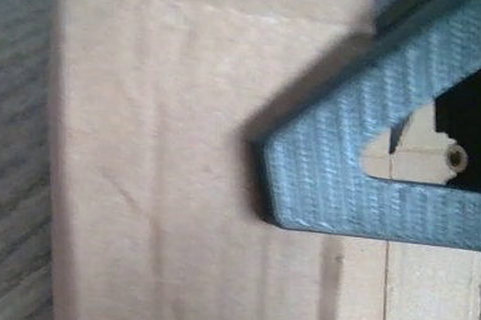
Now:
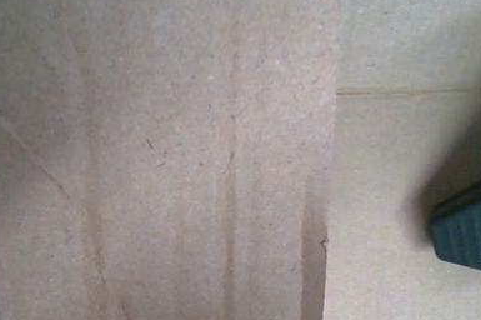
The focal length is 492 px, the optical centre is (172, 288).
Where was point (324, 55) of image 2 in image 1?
moved
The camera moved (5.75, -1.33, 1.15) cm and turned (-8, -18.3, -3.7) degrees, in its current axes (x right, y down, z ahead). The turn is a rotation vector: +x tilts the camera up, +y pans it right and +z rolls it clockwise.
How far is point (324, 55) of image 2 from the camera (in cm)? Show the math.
Match in image 1: it moved, so can't triangulate
Estimated depth ≈ 6.6 cm
